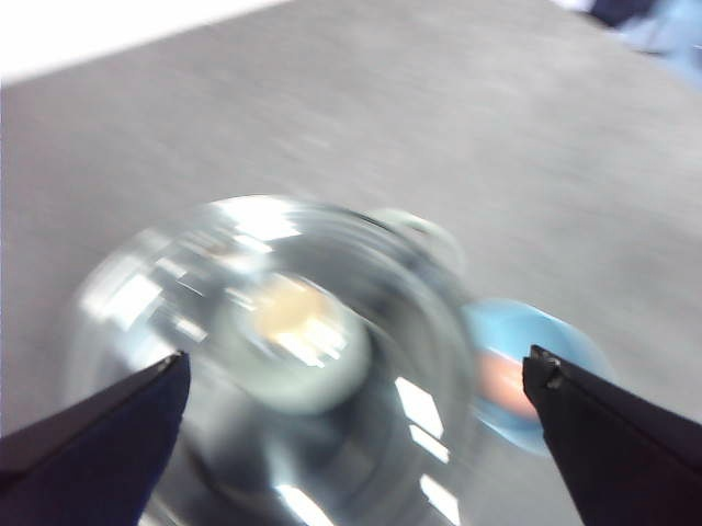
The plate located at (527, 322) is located 0.329 m from the end effector's fingertips.
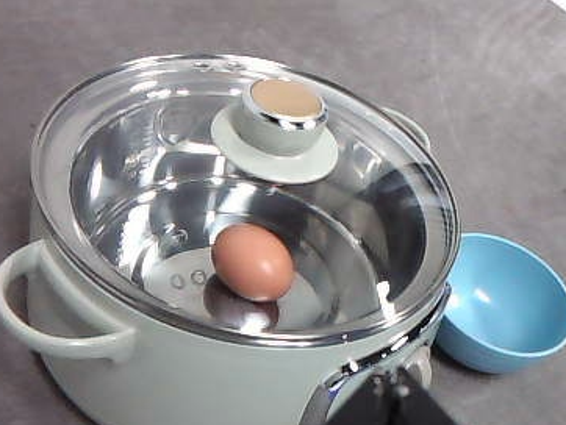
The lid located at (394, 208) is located 0.354 m from the end effector's fingertips.
